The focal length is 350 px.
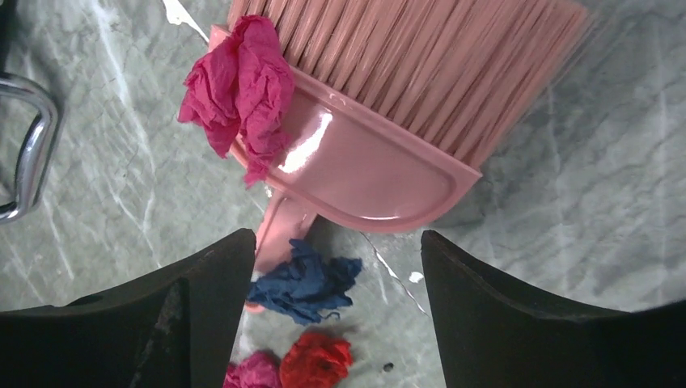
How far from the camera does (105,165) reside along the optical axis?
0.627ft

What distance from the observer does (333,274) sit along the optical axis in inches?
6.73

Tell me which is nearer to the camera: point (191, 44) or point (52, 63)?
point (191, 44)

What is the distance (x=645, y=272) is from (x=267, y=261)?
164 millimetres

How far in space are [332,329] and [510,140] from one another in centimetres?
13.5

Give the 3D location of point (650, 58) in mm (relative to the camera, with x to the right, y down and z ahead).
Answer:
(101, -45, 116)

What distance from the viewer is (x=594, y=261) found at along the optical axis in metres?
0.146

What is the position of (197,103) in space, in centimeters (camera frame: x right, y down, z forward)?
(-5.2, -3.0, 12.0)

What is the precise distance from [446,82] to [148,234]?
0.182 meters

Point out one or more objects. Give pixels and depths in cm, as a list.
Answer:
- magenta wad [243,81]: 12.1 cm
- blue wad [307,283]: 16.4 cm
- pink brush [380,121]: 13.8 cm

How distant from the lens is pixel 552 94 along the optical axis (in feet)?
0.417

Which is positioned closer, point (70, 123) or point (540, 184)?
point (540, 184)

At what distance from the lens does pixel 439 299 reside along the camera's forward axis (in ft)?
0.387

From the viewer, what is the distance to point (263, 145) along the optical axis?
12.9 centimetres

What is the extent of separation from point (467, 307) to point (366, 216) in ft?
0.255

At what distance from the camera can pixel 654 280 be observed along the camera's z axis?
0.471 ft

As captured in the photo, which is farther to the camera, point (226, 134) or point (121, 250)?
point (121, 250)

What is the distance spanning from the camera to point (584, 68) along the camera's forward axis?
12.2cm
